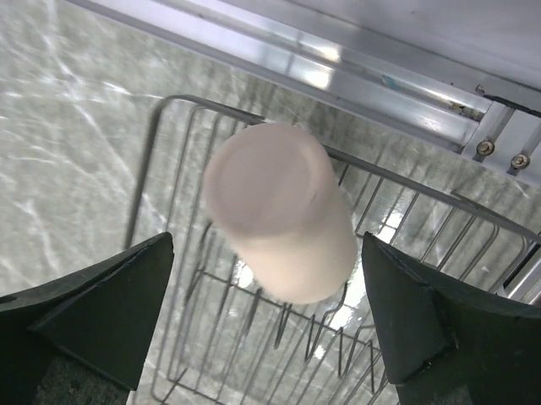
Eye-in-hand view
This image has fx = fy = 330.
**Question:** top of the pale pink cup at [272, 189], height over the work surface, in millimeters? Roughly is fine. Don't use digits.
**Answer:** One hundred sixty-three millimetres.

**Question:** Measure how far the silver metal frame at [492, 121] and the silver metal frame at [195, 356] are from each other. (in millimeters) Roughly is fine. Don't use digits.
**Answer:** Four hundred twenty-six millimetres.

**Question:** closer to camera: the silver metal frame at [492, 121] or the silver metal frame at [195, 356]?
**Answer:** The silver metal frame at [492, 121].

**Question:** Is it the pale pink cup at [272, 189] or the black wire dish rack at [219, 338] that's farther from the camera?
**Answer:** The black wire dish rack.

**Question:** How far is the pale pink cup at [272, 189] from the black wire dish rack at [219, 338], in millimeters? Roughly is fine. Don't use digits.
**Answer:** Three hundred twenty-one millimetres.

